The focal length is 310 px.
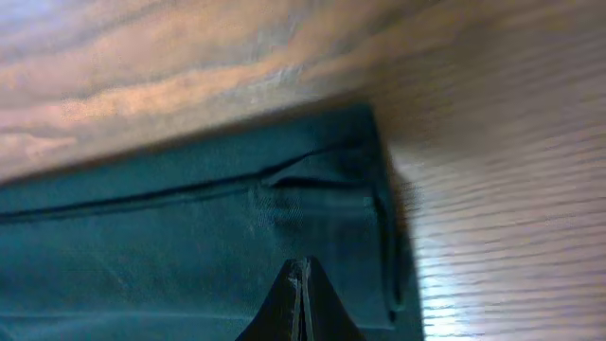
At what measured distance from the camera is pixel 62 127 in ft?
0.57

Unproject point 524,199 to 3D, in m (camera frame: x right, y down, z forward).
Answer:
(0.090, 0.012, 0.123)

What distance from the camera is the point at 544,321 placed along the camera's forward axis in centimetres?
13.4

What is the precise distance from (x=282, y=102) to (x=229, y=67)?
0.03 meters

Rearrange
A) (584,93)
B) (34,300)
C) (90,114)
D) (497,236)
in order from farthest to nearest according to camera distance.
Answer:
(34,300) → (90,114) → (497,236) → (584,93)

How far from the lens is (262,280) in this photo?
159 mm

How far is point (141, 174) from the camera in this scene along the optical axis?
168 millimetres

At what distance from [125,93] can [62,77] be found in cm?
4.1

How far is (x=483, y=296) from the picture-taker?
13.8 centimetres

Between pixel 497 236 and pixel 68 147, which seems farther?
pixel 68 147

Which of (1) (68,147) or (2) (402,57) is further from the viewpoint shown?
(1) (68,147)

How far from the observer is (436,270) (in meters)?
0.14

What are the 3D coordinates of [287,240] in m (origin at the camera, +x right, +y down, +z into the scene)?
(-0.006, 0.035, 0.152)

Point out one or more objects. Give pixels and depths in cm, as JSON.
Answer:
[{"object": "folded hem", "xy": [142, 174], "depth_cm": 16.8}]

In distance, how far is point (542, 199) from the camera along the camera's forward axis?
0.397 feet

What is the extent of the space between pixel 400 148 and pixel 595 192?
2.89 inches

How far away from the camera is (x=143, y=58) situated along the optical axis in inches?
5.91

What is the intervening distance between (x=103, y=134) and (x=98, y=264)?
0.266ft
